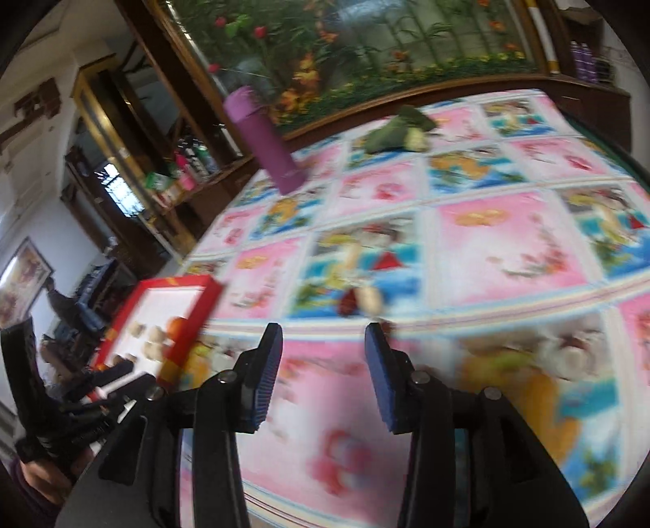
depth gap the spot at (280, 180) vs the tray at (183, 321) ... 18.7 centimetres
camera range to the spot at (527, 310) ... 12.1 centimetres
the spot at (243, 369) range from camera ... 8.5 centimetres
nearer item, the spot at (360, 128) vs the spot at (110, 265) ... the spot at (360, 128)
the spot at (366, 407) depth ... 13.4 centimetres
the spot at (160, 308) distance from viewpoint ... 34.8 centimetres
